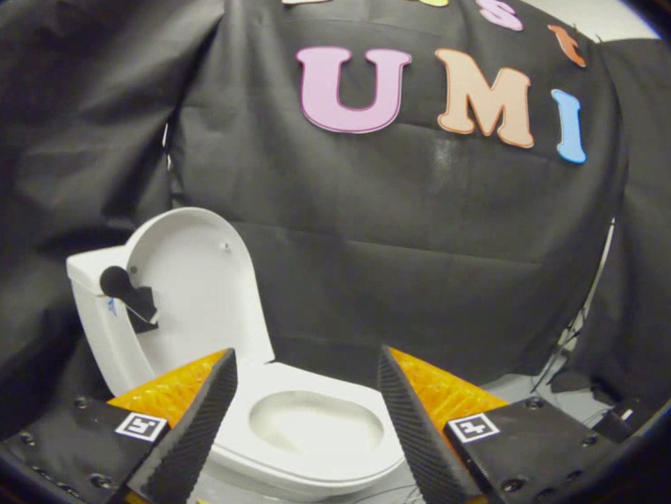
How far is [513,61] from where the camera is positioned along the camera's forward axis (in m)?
0.590

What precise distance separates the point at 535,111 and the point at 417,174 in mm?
486

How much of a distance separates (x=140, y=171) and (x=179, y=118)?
23.9cm

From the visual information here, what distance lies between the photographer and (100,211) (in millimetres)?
491

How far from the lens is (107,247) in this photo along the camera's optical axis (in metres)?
0.538

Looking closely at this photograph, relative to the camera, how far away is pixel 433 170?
0.709 m

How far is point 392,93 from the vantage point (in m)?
0.650

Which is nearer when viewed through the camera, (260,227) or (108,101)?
(108,101)

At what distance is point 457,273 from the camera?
30.36 inches

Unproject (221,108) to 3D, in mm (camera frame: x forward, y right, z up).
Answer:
(698, -323, 472)

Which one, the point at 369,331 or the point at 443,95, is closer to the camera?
the point at 443,95

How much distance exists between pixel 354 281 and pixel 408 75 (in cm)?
66.9

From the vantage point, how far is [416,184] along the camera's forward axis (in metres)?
0.722

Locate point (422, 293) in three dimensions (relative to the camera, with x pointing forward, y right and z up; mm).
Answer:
(789, 246, -136)

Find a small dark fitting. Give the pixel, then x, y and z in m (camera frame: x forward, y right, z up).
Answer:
[128, 291], at (0.321, -0.278, -0.064)

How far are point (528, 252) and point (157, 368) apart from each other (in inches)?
38.66

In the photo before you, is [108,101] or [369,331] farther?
[369,331]

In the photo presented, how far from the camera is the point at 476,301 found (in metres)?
0.792

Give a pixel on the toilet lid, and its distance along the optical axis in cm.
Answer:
(200,290), 51.7 cm
